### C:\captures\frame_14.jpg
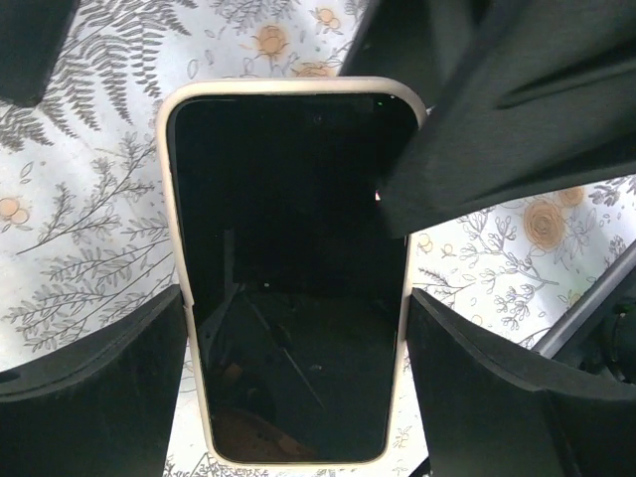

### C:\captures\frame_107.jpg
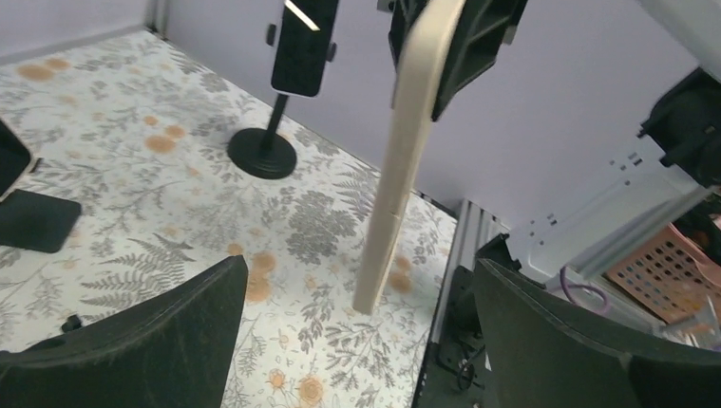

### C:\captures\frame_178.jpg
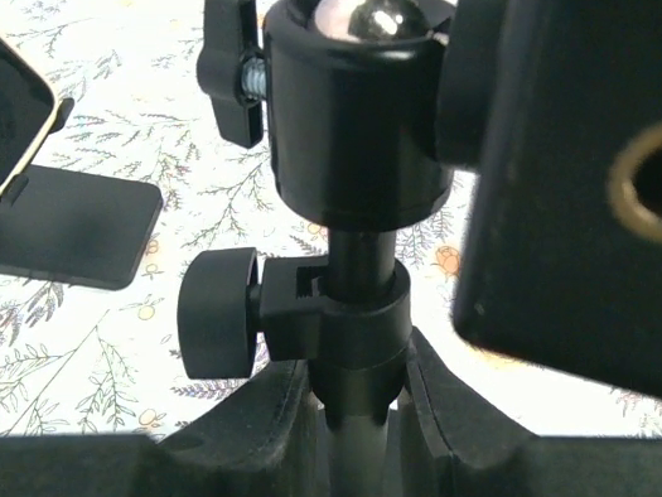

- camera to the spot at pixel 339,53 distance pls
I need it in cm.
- around 6.6 cm
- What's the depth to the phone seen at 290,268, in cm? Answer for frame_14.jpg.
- around 13.1 cm
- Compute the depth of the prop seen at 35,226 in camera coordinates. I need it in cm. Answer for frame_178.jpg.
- around 30.2 cm
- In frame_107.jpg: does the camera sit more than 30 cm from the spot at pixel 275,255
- yes
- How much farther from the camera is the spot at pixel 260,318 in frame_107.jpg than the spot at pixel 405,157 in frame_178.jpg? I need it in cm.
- 40.0 cm
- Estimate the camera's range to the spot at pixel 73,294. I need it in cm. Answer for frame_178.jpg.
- around 28.8 cm
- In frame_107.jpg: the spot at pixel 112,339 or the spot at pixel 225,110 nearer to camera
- the spot at pixel 112,339
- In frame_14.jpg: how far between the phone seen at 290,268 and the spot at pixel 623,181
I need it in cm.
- around 35.8 cm
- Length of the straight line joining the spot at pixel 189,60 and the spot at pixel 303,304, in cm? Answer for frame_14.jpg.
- around 19.2 cm
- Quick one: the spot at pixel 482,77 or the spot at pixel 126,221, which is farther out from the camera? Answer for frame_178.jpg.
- the spot at pixel 126,221
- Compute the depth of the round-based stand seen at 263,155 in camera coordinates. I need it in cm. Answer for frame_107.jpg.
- around 66.0 cm
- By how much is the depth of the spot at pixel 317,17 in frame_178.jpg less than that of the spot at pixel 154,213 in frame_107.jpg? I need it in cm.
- 43.9 cm
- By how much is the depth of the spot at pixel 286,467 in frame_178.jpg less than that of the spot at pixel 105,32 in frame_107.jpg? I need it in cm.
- 65.9 cm
